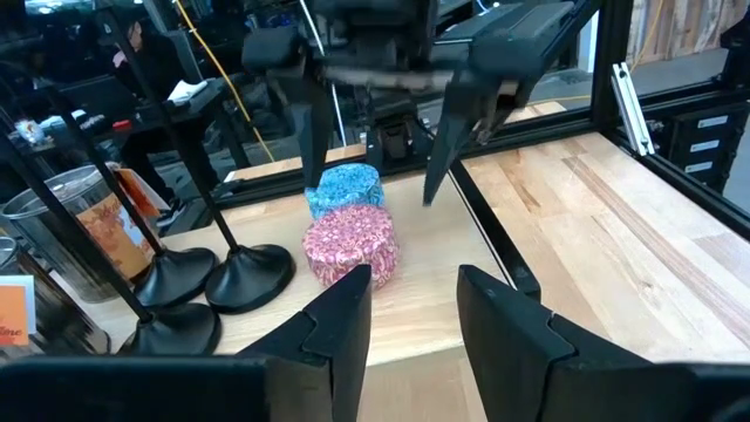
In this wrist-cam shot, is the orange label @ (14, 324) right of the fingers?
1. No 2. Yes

1

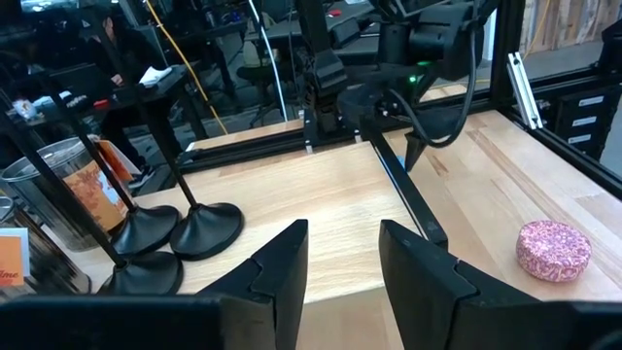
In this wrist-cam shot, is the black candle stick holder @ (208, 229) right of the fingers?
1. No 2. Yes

1

